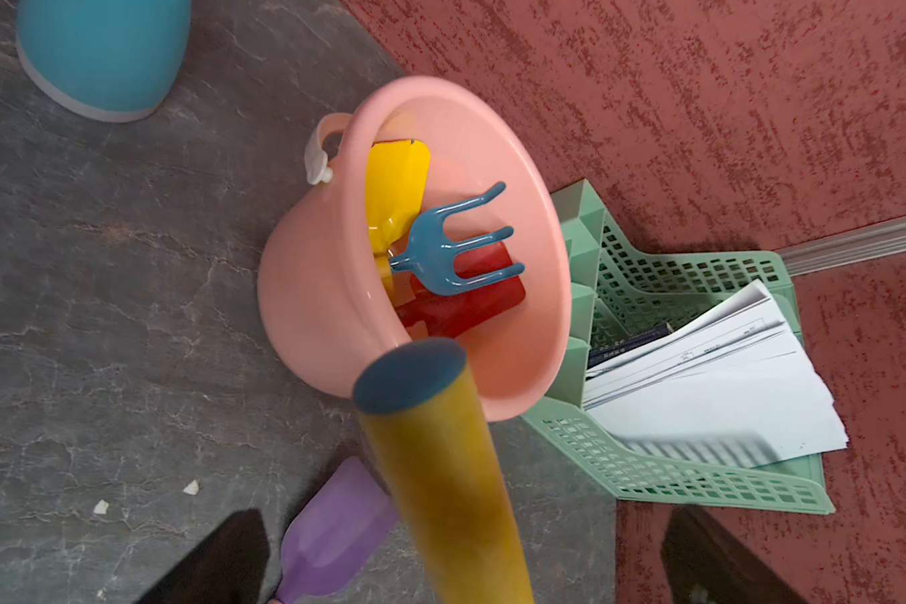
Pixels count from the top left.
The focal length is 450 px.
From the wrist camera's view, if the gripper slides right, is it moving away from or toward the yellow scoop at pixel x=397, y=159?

away from

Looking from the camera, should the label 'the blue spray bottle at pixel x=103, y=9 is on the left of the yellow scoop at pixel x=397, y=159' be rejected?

no

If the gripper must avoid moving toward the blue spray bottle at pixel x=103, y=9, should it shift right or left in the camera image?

right

